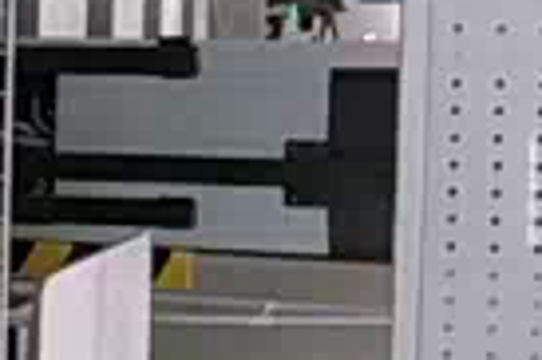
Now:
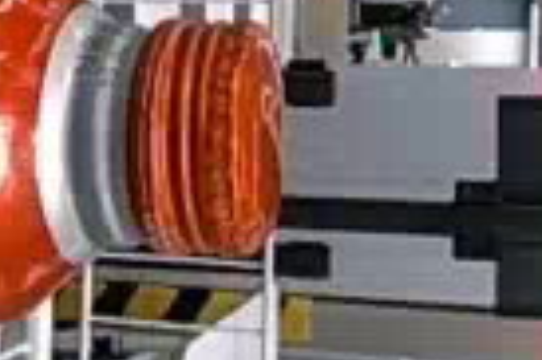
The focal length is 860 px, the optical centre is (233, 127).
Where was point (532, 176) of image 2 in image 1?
[351, 136]
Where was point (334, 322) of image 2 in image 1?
[212, 273]
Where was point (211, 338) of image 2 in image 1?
[73, 273]
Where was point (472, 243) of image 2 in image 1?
[299, 193]
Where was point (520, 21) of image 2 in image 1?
out of view
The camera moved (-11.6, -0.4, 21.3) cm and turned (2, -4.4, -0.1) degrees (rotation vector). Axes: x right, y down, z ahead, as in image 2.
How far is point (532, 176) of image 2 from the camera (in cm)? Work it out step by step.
In image 1: (351, 136)
Lens distortion: small
Without the rotation = (351, 136) rotated by (-2, 4.4, 0.1) degrees = (419, 167)
Parallax in x = 419 − 532 = -113 px
Pixels from centre = 419 − 233 = 186 px
Depth = (focal length × move right − pixels from centre × move ahead) ÷ parallax = (860 × (-11.6) − 186 × 21.3) ÷ (-113) = (-9976 − 3961.8) ÷ (-113) = -13937.8 ÷ (-113) = 123.3 cm
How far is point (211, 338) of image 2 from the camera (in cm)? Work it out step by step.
In image 1: (73, 273)
Lens distortion: small
Without the rotation = (73, 273) rotated by (-2, 4.4, 0.1) degrees = (139, 302)
Parallax in x = 139 − 211 = -72 px
Pixels from centre = 139 − 233 = -94 px
Depth = (focal length × move right − pixels from centre × move ahead) ÷ parallax = (860 × (-11.6) − (-94) × 21.3) ÷ (-72) = (-9976 − (-2002.2)) ÷ (-72) = -7973.8 ÷ (-72) = 110.7 cm
